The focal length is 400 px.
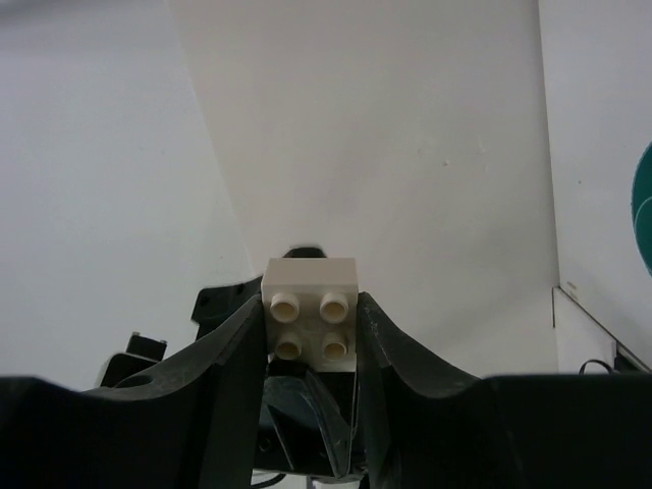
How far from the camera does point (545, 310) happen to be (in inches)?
30.81

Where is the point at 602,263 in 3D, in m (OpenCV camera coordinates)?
(0.392, 0.022, 0.569)

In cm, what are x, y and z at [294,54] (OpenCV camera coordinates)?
(-5.3, -30.8, 63.7)

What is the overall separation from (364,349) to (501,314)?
2.499 ft

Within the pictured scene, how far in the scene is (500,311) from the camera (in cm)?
78.8

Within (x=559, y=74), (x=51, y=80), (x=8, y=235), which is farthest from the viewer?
(x=8, y=235)

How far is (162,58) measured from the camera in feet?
2.313

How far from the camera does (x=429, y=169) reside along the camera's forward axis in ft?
2.276

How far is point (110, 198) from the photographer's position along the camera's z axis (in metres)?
0.803

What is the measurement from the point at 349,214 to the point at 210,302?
0.511 m

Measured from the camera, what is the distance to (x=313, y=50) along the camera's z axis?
2.081ft

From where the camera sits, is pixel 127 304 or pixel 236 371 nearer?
pixel 236 371

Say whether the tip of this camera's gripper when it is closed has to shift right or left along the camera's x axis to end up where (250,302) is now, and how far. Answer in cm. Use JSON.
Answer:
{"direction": "left", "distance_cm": 2.0}

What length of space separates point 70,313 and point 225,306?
867 millimetres

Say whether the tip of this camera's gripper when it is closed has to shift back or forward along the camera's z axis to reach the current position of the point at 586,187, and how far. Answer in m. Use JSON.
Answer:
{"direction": "forward", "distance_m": 0.418}

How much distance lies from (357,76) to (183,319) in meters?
0.619

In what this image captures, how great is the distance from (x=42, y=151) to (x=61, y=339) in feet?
1.443

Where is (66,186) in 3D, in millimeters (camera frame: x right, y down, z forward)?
(-526, -122, 802)

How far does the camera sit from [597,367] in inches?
25.59

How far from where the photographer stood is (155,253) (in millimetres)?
839

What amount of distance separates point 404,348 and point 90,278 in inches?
37.42

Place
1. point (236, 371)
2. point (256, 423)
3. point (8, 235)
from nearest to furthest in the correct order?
1. point (236, 371)
2. point (256, 423)
3. point (8, 235)

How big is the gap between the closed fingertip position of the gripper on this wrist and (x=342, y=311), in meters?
0.021

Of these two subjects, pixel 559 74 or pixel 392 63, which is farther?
pixel 392 63

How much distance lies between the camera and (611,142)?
48.4 cm

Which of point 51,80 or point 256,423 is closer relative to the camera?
point 256,423

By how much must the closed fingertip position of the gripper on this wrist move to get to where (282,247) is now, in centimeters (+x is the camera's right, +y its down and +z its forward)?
(-8.0, -2.1, 61.1)
